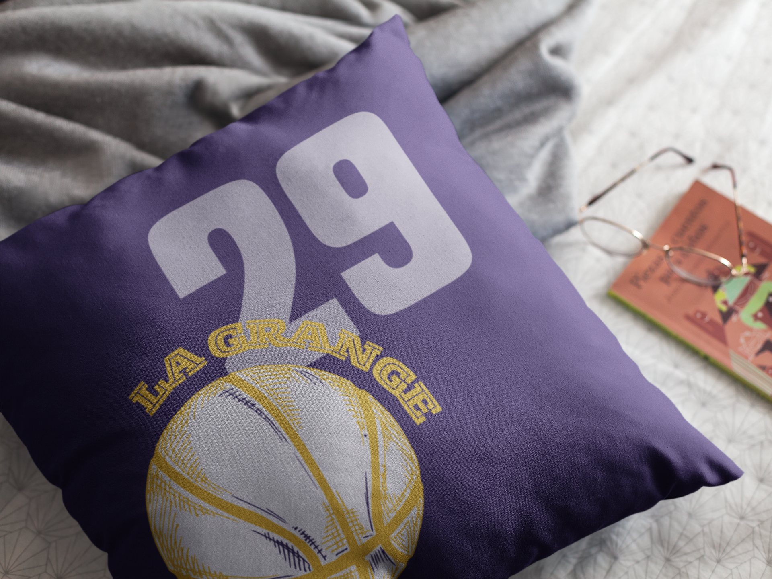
Lengthwise, the eyeglass lens at (x=610, y=237) comes in at around 49 mm.
For the eyeglass temple arm at (x=635, y=172), the width is 4 mm.
Relative to the camera, the eyeglass lens at (x=610, y=237) sits at a depth of 478 mm.
The depth of the eyeglasses is 468 mm.
